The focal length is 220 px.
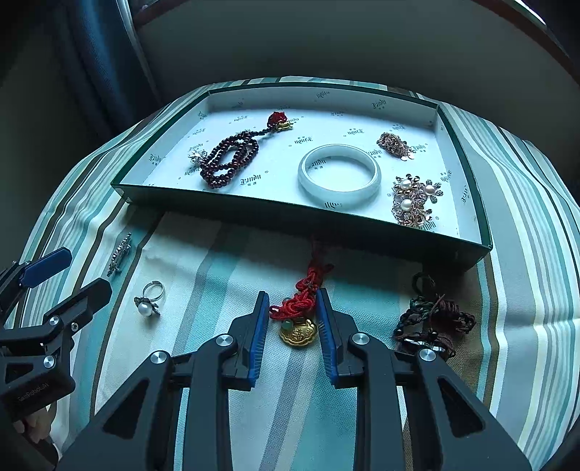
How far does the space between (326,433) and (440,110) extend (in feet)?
1.04

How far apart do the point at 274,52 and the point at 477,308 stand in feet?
2.50

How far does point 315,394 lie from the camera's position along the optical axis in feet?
0.33

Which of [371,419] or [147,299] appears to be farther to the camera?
[147,299]

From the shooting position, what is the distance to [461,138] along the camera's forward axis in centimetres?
23.6

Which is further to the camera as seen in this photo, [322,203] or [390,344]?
[322,203]

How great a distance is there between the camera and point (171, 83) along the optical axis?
2.041 feet

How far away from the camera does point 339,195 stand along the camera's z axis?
15.8 centimetres

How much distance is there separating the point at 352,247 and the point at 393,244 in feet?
0.09

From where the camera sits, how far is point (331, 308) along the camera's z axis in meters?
0.10

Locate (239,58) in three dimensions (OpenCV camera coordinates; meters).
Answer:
(-0.180, -0.605, 0.527)

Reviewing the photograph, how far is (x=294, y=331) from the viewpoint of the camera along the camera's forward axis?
118mm

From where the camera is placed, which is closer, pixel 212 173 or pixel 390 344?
pixel 390 344

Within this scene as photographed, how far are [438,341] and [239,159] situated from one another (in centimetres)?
20.7

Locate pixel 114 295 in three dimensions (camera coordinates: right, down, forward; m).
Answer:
(-0.154, 0.044, 0.141)

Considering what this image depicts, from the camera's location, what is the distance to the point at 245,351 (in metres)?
0.07

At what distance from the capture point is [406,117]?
22.1cm
